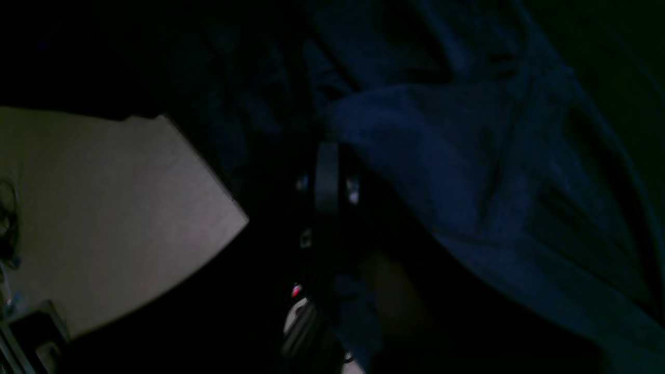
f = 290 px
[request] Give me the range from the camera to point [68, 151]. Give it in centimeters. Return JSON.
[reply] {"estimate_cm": 122.4}
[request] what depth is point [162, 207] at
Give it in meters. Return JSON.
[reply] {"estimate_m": 1.155}
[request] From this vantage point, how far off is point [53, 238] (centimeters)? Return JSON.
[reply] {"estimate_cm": 130.8}
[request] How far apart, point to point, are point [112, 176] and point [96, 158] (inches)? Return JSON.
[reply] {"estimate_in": 4.2}
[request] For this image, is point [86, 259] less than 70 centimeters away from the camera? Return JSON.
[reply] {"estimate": false}
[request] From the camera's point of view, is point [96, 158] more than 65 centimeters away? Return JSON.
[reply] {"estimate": true}
